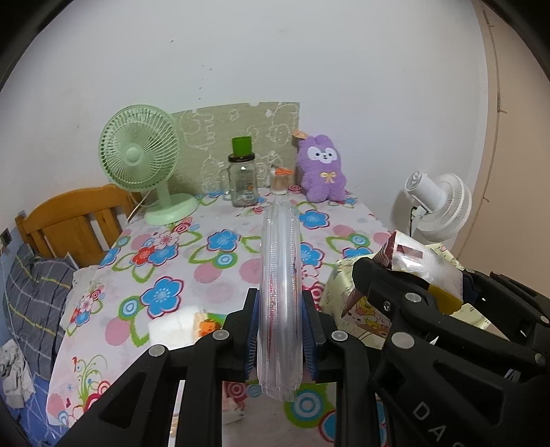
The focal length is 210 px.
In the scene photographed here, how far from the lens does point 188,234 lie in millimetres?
472

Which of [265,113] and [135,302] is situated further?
[265,113]

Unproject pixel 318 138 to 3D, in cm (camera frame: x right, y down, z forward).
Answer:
(12.9, -32.0, 60.3)

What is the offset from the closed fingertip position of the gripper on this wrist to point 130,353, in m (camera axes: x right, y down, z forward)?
(-0.214, 0.131, 0.090)

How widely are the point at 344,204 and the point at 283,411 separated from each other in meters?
0.530

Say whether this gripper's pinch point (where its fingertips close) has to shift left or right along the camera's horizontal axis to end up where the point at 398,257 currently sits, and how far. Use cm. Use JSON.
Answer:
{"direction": "right", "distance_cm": 5.5}

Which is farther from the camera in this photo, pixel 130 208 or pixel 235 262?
pixel 130 208

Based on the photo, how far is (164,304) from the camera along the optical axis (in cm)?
30.3

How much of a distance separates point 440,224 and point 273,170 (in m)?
0.611

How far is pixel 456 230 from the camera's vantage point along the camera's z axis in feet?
1.771

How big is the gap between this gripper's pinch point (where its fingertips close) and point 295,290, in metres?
0.033

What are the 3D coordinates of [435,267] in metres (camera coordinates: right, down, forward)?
(0.076, 0.013, 0.080)

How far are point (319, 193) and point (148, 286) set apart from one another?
478 mm

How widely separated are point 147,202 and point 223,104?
0.420 m

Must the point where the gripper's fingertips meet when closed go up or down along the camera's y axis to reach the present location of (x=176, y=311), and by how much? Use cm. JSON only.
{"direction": "down", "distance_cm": 6.8}

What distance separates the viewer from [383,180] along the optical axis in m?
0.743

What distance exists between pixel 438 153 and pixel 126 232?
4.012ft

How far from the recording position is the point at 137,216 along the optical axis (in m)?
0.564

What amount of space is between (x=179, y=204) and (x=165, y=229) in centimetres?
10.1

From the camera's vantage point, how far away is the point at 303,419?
170 mm

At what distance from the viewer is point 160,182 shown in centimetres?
44.7

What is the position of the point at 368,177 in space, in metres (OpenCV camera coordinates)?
(0.346, -0.239, 0.730)

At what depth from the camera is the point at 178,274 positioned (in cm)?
36.1

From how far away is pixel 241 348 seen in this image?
0.072 m

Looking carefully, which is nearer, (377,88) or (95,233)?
(377,88)

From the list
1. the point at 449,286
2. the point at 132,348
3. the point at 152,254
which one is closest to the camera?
the point at 449,286

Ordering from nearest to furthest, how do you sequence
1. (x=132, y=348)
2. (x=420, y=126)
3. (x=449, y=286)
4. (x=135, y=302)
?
(x=449, y=286) < (x=132, y=348) < (x=135, y=302) < (x=420, y=126)
